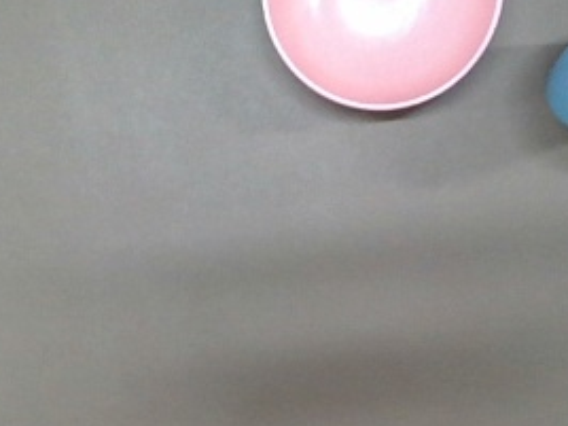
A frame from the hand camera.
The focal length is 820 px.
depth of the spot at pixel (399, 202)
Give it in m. 0.536 m
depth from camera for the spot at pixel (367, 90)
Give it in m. 0.503 m
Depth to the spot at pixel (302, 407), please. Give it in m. 0.546 m
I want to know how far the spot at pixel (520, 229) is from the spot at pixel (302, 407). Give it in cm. 18.4 cm
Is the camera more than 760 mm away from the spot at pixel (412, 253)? no
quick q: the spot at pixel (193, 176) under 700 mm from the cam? yes
